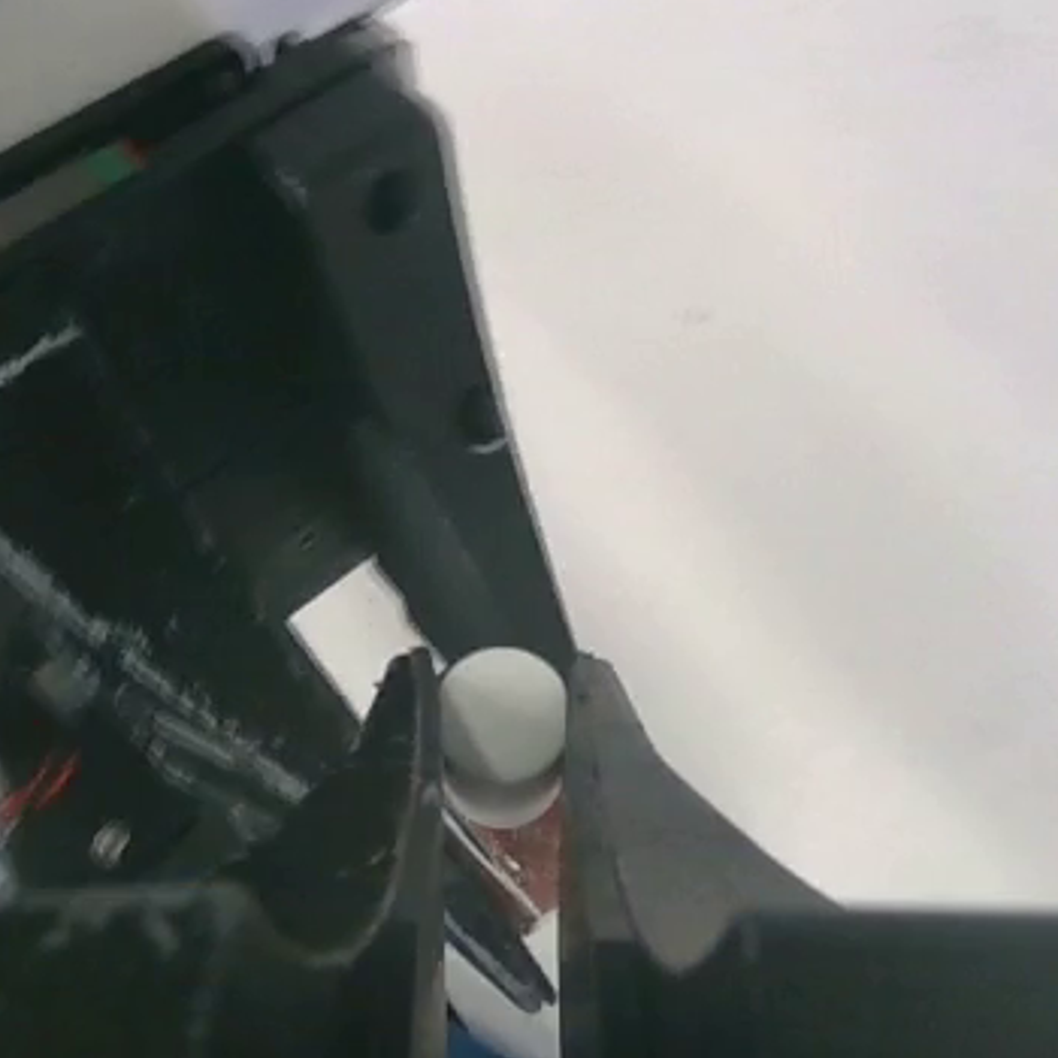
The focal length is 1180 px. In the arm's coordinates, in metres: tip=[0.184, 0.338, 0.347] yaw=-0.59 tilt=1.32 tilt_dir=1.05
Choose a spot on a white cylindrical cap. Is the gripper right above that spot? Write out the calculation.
White cylindrical cap: pixel (506, 705)
Spot straight below the gripper: (746, 940)
Error right in the image ≈ 0.004 m
Error up in the image ≈ -0.008 m, ignoring height (the point only appears above the landing spot because of the viewpoint)
Image right, in the arm's axes = (cos(yaw), sin(yaw)) = (cos(-0.59), sin(-0.59)) = (0.831, -0.556)
Image up, in the arm's axes = (-sin(yaw), cos(yaw)) = (0.556, 0.831)
Move = error right × image right + error up × image up = 0.004 × (0.831, -0.556) + (-0.008) × (0.556, 0.831) = (-0.001, -0.009) m
Goal = tip + move = (0.184, 0.338) + (-0.001, -0.009) = (0.183, 0.329) m
Length of the move = √((-0.001)² + (-0.009)²) = 0.009 m
Lined up (within 0.02 m)? 0.009 < 0.02, so yes
